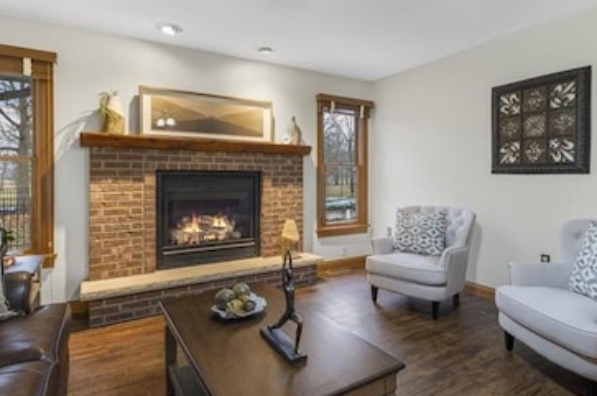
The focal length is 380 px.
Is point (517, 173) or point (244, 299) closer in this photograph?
point (244, 299)

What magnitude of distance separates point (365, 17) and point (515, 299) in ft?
7.59

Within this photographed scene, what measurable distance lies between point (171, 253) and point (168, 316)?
6.11 feet

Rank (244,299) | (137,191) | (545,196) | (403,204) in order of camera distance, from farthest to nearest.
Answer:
(403,204), (137,191), (545,196), (244,299)

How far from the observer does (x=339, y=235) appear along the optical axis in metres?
4.65

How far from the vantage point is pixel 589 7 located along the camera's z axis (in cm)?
251

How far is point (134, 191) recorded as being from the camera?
3.57 metres

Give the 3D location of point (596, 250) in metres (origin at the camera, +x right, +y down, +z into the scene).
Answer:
(1.81, 0.32, 2.07)

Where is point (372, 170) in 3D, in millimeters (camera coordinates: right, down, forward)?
(1012, -376, 4802)

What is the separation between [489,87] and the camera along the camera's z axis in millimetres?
3299

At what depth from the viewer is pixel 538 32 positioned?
287 cm

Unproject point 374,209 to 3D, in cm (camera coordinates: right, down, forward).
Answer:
(104, 14, 482)

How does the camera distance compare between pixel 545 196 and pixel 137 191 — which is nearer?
pixel 545 196

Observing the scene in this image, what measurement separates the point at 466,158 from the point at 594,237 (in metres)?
1.57

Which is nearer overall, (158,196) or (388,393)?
(388,393)

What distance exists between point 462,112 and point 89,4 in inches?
130

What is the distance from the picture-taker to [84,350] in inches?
107

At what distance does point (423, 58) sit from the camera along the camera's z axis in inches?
151

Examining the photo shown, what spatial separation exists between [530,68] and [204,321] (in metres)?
3.14

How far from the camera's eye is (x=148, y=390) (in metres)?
2.18

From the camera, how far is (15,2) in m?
2.91

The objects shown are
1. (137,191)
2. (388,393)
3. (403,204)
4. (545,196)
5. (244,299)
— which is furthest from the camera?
(403,204)

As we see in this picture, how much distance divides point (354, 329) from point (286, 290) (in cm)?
143
